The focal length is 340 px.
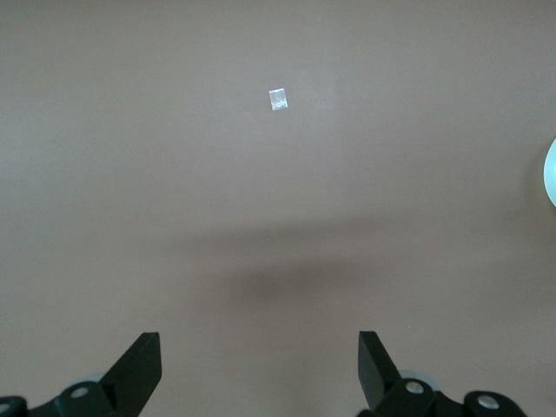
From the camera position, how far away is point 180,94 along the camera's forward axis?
1.706ft

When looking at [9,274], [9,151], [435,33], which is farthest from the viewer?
[9,274]

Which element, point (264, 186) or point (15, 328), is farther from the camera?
point (15, 328)

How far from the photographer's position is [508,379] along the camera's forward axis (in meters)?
0.60

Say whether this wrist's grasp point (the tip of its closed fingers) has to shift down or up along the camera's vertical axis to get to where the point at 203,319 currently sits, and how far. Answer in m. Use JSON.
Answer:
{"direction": "down", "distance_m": 0.126}

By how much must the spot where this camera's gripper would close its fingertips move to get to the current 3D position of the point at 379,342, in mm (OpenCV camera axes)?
(51, -9, -27)

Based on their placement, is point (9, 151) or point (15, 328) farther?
point (15, 328)

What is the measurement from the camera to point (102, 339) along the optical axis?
1.975 feet

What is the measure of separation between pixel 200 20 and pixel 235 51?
69mm

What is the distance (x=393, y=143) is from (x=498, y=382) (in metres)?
0.47

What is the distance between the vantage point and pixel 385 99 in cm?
51.4

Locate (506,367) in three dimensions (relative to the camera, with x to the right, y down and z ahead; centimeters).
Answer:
(40.2, 27.7, 59.3)

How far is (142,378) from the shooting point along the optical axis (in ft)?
0.43

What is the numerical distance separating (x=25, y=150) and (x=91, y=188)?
120 millimetres

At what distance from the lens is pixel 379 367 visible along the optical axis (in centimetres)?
11.8

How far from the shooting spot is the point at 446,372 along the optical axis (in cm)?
59.7

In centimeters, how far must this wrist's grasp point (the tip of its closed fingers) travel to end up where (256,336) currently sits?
45.9

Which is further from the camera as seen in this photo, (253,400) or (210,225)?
(253,400)

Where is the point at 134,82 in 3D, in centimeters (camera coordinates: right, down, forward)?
(-22.7, -20.2, 51.8)

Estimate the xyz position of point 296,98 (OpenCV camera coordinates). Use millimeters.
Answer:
(25, -175, 517)

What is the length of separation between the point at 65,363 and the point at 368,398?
26.60 inches

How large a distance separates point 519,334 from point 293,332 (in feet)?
1.29

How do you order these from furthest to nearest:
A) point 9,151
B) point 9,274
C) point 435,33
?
point 9,274
point 9,151
point 435,33

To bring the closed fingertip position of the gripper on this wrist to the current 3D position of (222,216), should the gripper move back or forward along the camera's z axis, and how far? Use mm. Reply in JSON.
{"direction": "forward", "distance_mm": 391}

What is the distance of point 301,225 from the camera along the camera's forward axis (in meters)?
0.56

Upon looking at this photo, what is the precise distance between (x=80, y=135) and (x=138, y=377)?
20.52 inches

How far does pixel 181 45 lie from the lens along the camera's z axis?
0.51m
